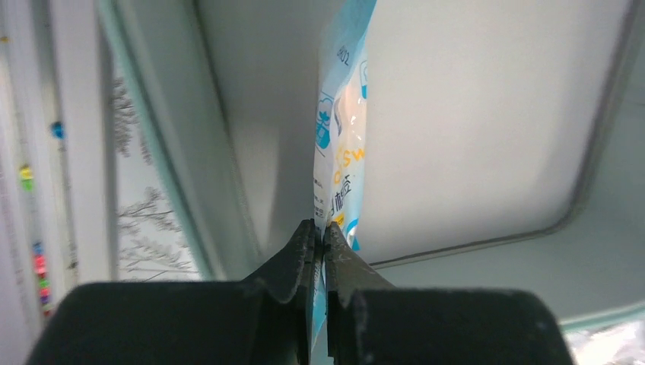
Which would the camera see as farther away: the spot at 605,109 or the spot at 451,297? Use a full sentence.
Out of the spot at 605,109 and the spot at 451,297, the one further from the camera is the spot at 605,109.

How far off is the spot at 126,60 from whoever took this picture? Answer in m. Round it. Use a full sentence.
From the lens, the spot at 126,60 is about 0.09 metres away.

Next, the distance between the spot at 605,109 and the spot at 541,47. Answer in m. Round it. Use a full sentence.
Going straight from the spot at 605,109 to the spot at 541,47 covers 0.06 metres.

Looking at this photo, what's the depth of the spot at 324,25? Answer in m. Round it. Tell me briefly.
The spot at 324,25 sits 0.16 metres from the camera.

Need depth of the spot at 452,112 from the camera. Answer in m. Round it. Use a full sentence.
Measured from the camera, the spot at 452,112 is 0.20 metres away.

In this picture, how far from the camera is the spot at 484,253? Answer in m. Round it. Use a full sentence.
Seen from the camera, the spot at 484,253 lies at a depth of 0.24 metres.

